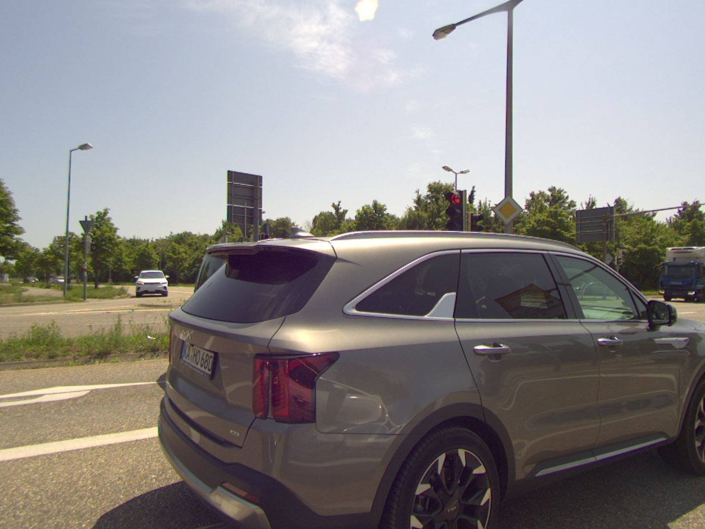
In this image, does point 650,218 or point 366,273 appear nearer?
point 366,273

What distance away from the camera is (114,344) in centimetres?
754

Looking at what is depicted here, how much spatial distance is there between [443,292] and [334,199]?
219 feet

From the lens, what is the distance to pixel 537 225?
54437 mm

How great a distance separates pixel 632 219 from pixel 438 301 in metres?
67.3

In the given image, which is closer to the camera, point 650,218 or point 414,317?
point 414,317

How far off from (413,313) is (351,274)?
0.33 metres

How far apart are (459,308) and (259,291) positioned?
7.17 feet

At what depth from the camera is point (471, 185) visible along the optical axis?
6713cm

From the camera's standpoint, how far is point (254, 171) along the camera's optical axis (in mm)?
27611

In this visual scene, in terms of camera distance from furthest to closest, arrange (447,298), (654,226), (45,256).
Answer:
(654,226) > (45,256) > (447,298)

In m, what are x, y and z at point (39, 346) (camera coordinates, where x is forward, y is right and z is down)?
(7.12, -4.79, 1.20)

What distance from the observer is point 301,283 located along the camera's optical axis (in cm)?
223

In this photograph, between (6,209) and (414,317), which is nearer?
(414,317)

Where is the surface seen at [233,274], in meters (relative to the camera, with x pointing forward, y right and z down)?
(2.33, -0.58, 0.04)

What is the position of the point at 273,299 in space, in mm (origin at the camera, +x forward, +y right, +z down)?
(2106, -344, 145)

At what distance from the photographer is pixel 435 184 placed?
66.8 meters

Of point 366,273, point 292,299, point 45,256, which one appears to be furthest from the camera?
point 45,256

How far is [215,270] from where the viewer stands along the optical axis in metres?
2.39

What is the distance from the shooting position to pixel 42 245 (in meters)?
55.8

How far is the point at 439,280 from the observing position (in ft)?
13.3

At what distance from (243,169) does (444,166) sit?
11933 mm

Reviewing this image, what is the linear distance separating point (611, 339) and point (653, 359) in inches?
27.5
